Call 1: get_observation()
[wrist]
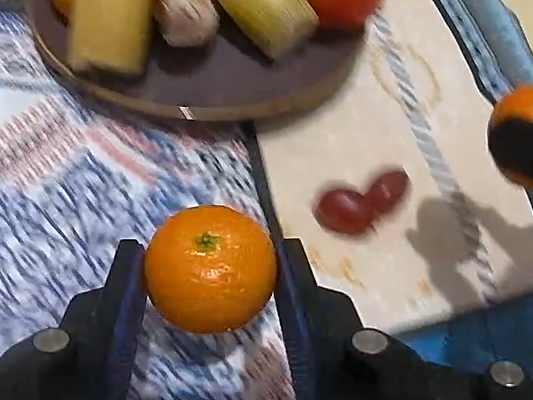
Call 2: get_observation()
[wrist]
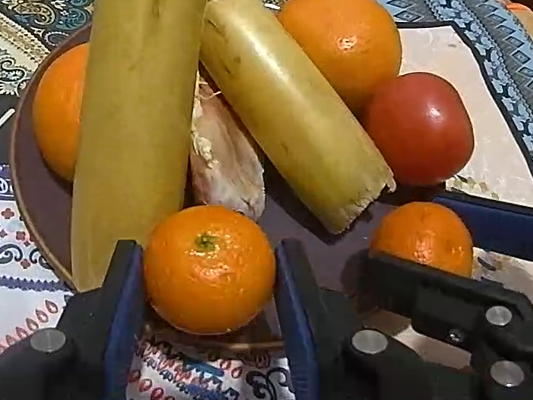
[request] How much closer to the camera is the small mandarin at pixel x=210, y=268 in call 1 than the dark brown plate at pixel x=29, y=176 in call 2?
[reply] 66 mm.
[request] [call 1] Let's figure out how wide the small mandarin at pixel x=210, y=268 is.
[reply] 33 mm.
